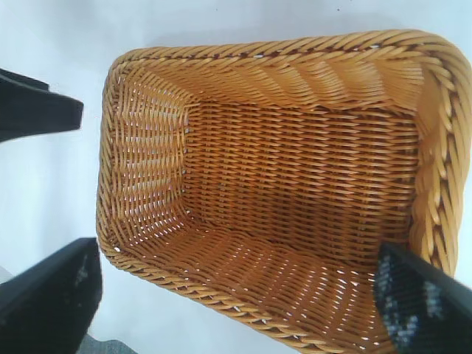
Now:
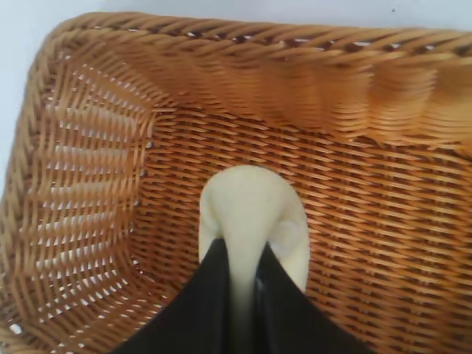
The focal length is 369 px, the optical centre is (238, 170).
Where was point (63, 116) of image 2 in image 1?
[127, 117]
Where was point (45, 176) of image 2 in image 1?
[122, 157]
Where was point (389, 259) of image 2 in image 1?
[343, 189]
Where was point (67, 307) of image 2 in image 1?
[146, 238]
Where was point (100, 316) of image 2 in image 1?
[167, 242]
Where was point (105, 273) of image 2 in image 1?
[169, 219]
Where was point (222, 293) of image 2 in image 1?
on the gripper
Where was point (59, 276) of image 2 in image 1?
[139, 220]
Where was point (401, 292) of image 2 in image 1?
[352, 209]
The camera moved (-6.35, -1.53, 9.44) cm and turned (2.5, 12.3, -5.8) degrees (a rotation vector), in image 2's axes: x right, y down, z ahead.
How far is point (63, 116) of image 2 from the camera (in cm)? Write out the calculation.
In image 1: (127, 117)
Lens distortion: small
Corrected for the turn = (127, 117) rotated by (-2.5, -12.3, 5.8) degrees = (40, 113)
Parallax in x = 40 - 63 = -23 px
Pixels from centre = 40 - 238 = -198 px
Depth = (focal length * move right - pixels from centre * move ahead) / parallax = (369 * (-6.35) - (-198) * 9.44) / (-23) = (-2343.15 - (-1869.12)) / (-23) = -474.03 / (-23) = 20.6 cm
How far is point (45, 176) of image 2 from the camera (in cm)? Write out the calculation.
In image 1: (122, 157)
Lens distortion: small
Corrected for the turn = (122, 157) rotated by (-2.5, -12.3, 5.8) degrees = (29, 156)
Parallax in y = 156 - 176 = -20 px
Pixels from centre = 156 - 170 = -14 px
Depth = (focal length * move down - pixels from centre * move ahead) / parallax = (369 * (-1.53) - (-14) * 9.44) / (-20) = (-564.57 - (-132.16)) / (-20) = -432.41 / (-20) = 21.6 cm
